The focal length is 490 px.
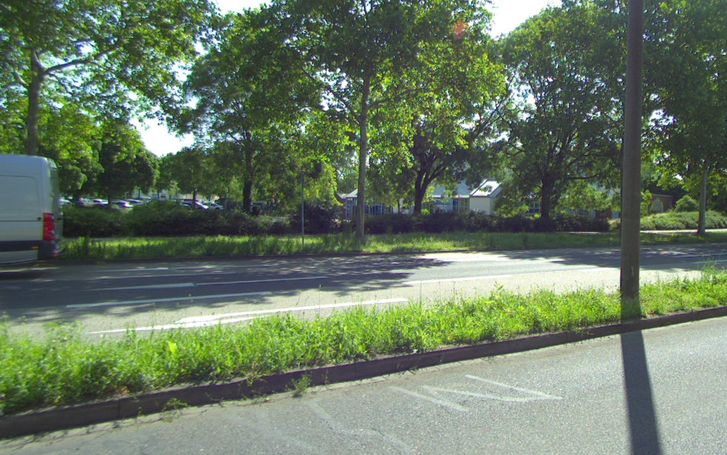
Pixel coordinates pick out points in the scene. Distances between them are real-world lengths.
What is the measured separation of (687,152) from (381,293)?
34.6 meters

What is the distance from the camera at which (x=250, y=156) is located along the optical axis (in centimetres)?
3167

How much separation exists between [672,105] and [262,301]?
25557 mm

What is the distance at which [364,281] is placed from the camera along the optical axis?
11060 mm

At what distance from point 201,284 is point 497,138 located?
1607 inches

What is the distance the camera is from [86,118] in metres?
19.0

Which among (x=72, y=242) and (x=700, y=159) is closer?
(x=72, y=242)

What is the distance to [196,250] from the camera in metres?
16.5

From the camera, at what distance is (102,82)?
17.1 meters

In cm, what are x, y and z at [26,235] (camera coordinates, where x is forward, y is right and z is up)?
(1103, -720, -15)

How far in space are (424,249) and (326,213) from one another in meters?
10.5

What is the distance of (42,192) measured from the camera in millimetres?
11207

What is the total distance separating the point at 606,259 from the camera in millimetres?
16849

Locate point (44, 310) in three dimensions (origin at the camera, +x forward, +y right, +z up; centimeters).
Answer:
(795, -490, -123)

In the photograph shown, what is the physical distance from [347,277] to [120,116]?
1328cm

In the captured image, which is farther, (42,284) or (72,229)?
(72,229)

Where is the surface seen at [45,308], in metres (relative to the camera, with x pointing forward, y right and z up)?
(8.12, -4.99, -1.23)

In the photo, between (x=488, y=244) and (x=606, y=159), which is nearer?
(x=488, y=244)

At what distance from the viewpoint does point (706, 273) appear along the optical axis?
9.80 meters

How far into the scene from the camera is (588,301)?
6.88 metres

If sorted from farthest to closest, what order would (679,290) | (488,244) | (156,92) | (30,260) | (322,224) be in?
(322,224), (488,244), (156,92), (30,260), (679,290)

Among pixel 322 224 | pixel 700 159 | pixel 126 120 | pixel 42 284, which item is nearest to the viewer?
pixel 42 284

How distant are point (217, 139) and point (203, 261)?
18.5 meters
